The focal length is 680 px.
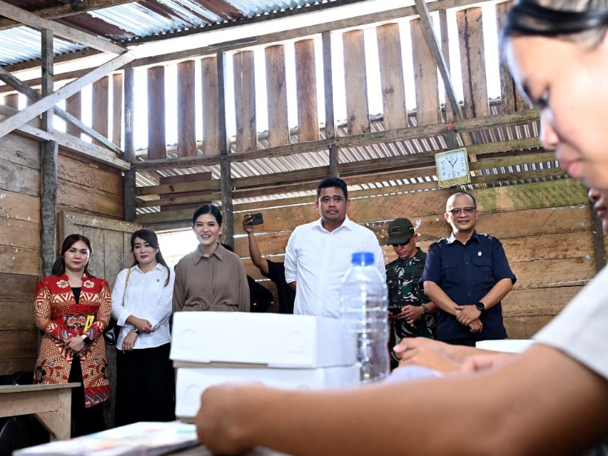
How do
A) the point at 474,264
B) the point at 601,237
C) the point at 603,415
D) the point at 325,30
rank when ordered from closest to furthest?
the point at 603,415 < the point at 474,264 < the point at 601,237 < the point at 325,30

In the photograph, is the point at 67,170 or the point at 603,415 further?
the point at 67,170

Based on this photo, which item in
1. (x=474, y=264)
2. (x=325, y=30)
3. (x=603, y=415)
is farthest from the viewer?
(x=325, y=30)

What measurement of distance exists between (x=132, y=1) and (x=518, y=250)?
13.2ft

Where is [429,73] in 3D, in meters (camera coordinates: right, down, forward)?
(1.20, -1.48, 6.41)

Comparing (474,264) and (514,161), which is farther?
(514,161)

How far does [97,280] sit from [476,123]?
361 centimetres

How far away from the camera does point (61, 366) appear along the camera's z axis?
5.16 m

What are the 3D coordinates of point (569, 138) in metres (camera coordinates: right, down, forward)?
(0.33, -0.11, 0.82)

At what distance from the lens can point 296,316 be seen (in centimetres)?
135

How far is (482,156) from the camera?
6.21m

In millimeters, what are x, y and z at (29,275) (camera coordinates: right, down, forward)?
(-2510, 429, 6302)

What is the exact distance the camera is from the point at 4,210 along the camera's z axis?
20.1ft

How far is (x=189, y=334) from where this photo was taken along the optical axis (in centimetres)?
138

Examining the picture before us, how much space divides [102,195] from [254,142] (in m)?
1.72

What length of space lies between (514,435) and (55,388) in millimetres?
3760

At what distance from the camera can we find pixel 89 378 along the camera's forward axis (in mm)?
5271

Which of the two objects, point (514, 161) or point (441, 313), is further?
point (514, 161)

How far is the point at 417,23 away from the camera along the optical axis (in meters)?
6.44

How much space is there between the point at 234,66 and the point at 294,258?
2.77 m

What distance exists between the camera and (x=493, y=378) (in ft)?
2.07

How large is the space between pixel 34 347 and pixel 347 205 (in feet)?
10.8

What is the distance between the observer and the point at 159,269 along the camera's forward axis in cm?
595
